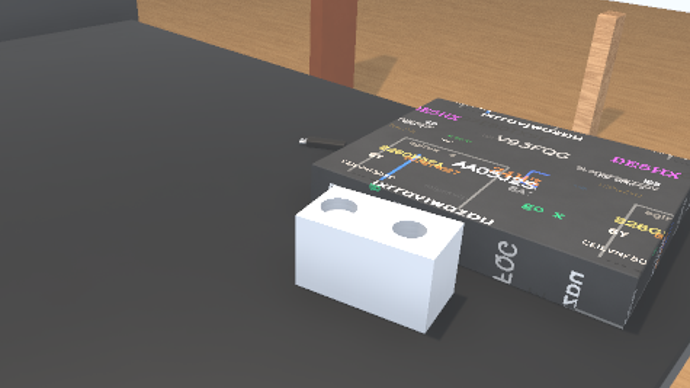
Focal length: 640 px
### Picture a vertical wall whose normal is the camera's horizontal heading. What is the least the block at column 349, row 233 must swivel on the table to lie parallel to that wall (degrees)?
29 deg

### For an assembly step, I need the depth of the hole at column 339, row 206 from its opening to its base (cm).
0.8 cm

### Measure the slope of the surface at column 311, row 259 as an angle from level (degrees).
90 deg

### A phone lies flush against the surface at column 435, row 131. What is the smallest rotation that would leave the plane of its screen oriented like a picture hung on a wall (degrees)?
90 deg

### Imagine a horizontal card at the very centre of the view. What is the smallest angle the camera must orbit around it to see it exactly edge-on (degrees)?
28 deg

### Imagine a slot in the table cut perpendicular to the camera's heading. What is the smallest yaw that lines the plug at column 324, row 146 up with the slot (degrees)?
13 deg

